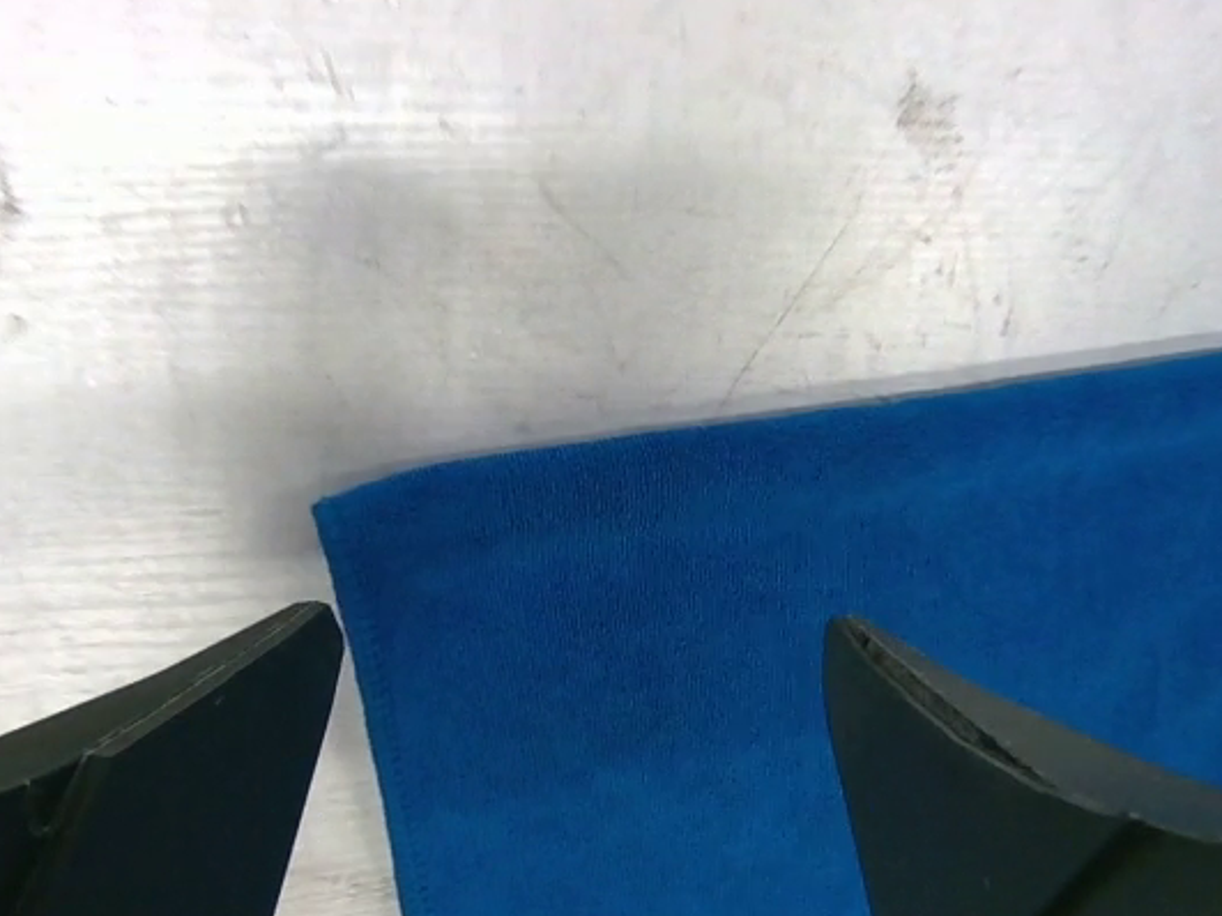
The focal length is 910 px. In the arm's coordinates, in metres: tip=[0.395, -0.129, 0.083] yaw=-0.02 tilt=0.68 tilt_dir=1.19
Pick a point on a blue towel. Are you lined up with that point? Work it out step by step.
Blue towel: pixel (583, 622)
Going straight down, the gripper lands at: (514, 534)
Gap right in the image ~ 0.016 m
Gap up in the image ~ -0.023 m
Image right, in the arm's axes = (cos(yaw), sin(yaw)) = (cos(-0.02), sin(-0.02)) = (1.000, -0.020)
Image up, in the arm's axes = (-sin(yaw), cos(yaw)) = (0.020, 1.000)
Move = gap right * image right + gap up * image up = 0.016 * (1.000, -0.020) + (-0.023) * (0.020, 1.000) = (0.016, -0.023) m
New position = tip + move = (0.395, -0.129) + (0.016, -0.023) = (0.411, -0.152) m
Length of the move = sqrt(0.016**2 + (-0.023)**2) = 0.028 m
Lined up (within 0.02 m)? 0.028 >= 0.02, so no
